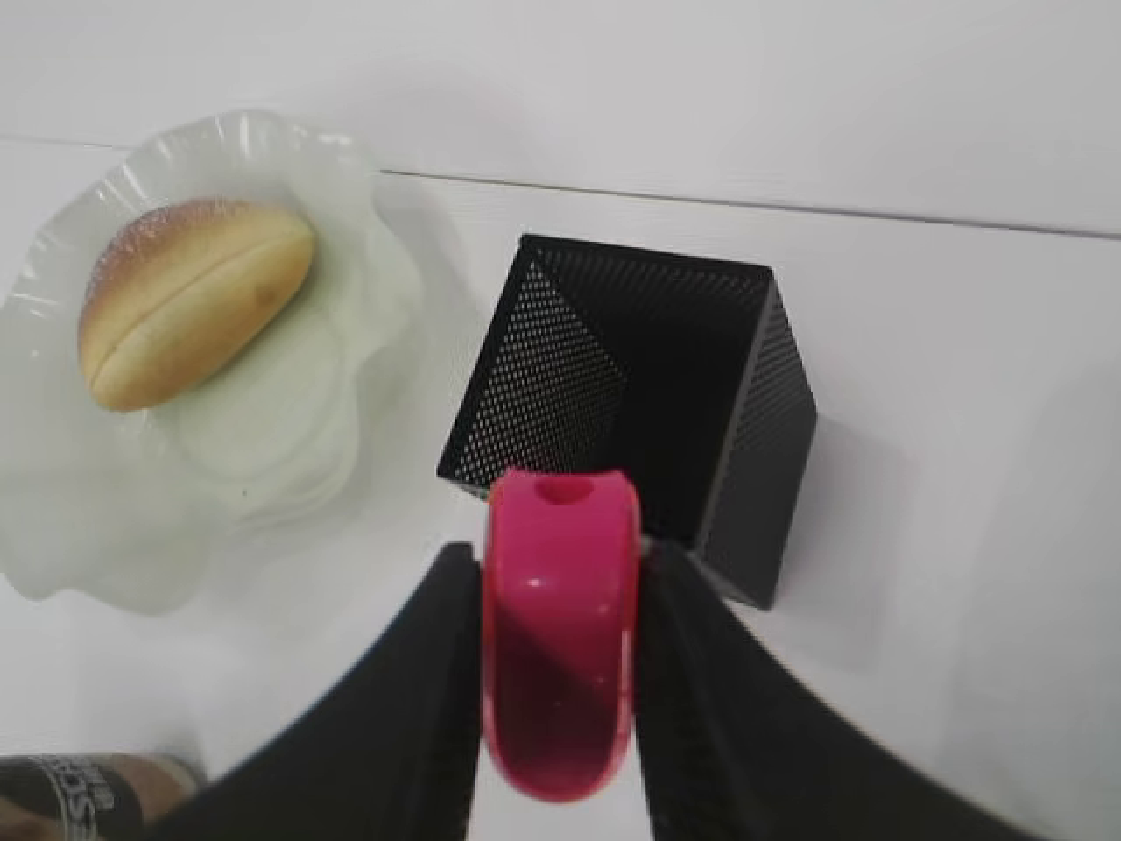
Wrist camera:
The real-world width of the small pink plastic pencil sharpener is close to 1.9 cm.
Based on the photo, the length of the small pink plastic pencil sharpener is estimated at 4.2 cm.
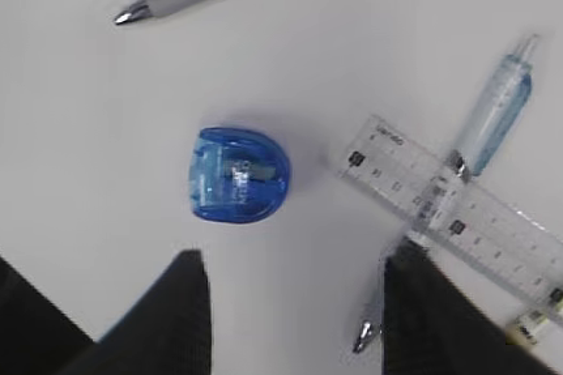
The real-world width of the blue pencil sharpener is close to 4.0 cm.
